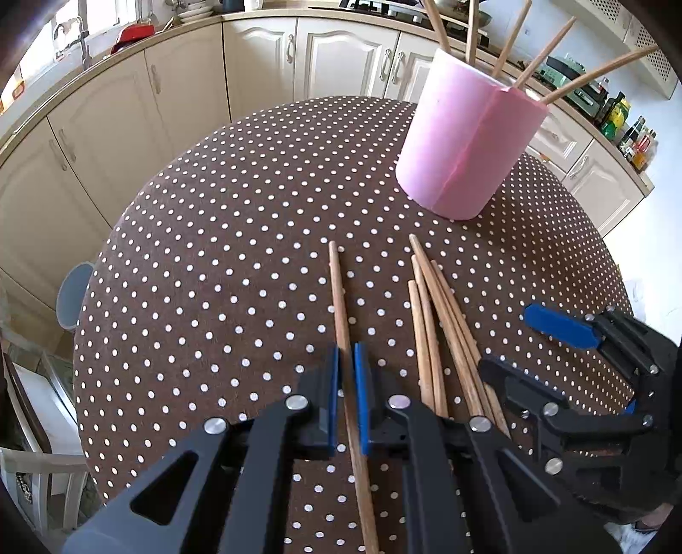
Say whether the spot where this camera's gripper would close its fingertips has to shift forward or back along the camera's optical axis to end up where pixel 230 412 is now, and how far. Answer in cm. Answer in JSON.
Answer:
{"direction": "back", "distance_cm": 2.3}

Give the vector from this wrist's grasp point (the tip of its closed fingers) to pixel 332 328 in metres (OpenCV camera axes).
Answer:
(-0.005, -0.013, 0.005)

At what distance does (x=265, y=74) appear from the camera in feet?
2.769

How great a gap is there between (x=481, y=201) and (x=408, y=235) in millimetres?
63

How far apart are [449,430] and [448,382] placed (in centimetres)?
6.1

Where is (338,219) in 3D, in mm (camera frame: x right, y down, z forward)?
(-3, -43, 167)

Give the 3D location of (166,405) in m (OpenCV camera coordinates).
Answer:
(-0.090, 0.061, 0.102)

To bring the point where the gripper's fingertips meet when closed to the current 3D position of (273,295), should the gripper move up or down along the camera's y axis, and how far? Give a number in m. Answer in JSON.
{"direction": "up", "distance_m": 0.030}

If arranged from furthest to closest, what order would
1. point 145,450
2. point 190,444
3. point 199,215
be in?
point 199,215 > point 145,450 > point 190,444

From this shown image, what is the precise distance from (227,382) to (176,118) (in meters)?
1.210

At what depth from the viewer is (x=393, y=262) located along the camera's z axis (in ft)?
0.520

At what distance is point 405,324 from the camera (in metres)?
0.141

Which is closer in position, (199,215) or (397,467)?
(397,467)

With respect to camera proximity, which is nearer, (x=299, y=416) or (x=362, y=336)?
(x=299, y=416)

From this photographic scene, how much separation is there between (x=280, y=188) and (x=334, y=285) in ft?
0.282

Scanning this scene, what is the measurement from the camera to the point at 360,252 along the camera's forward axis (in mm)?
158

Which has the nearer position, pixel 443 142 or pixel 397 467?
pixel 397 467

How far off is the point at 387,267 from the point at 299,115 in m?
0.190

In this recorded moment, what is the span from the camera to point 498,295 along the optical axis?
15.9 centimetres

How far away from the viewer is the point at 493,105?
0.306ft

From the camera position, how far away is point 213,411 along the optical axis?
0.107 meters

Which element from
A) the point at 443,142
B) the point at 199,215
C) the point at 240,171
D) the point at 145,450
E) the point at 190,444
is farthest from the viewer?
the point at 240,171

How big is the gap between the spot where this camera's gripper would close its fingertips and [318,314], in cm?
2.5

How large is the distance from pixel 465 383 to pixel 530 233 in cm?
16.4

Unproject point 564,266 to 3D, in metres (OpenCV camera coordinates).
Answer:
(0.212, -0.019, 0.185)

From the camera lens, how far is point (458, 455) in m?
0.062

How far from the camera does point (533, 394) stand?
8.0cm
